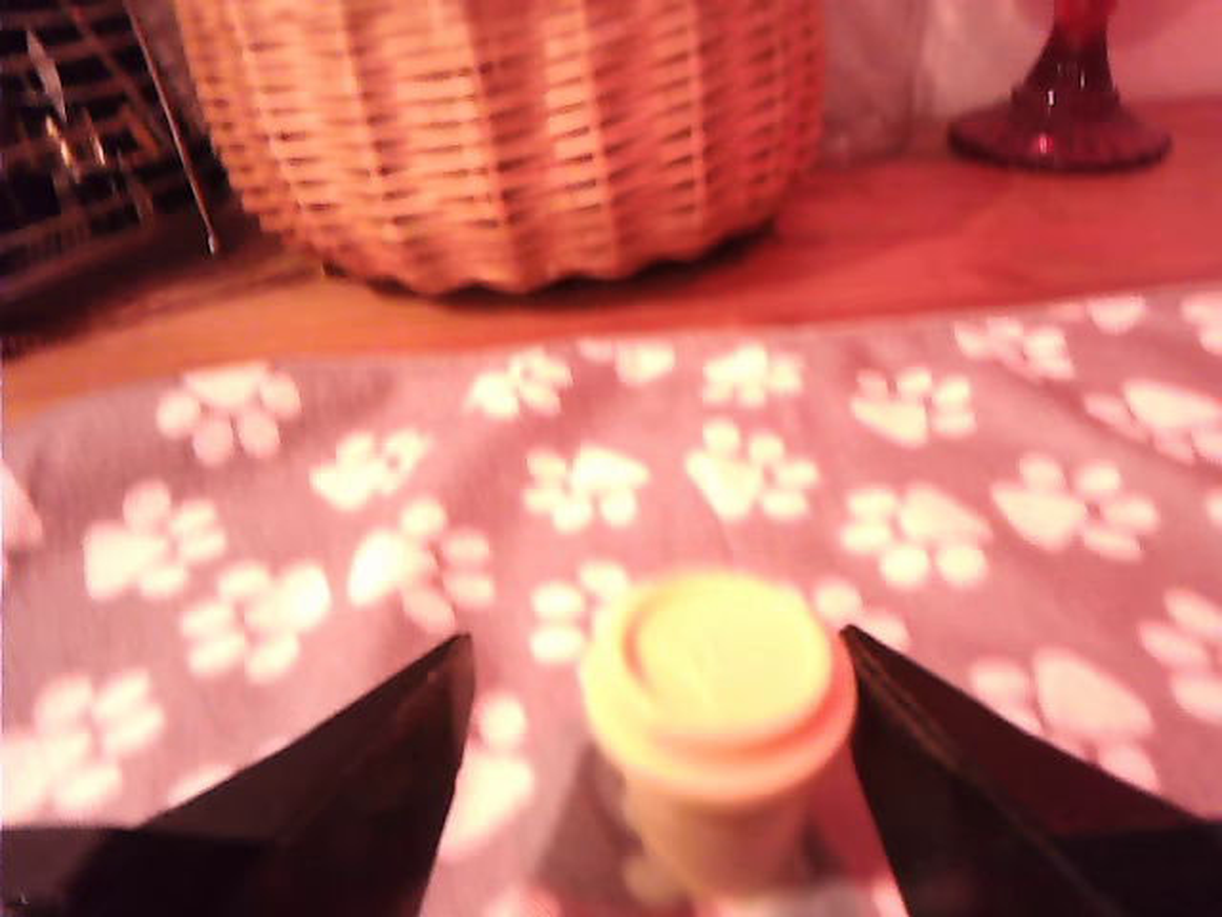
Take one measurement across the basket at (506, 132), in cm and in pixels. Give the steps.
Physical size ≈ 20.7 cm
Opposite edges: (214, 147), (818, 147)
Size in the image = 818 - 214 = 604 px
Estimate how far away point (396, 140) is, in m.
0.250
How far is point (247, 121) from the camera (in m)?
0.272
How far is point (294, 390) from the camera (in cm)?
23.5
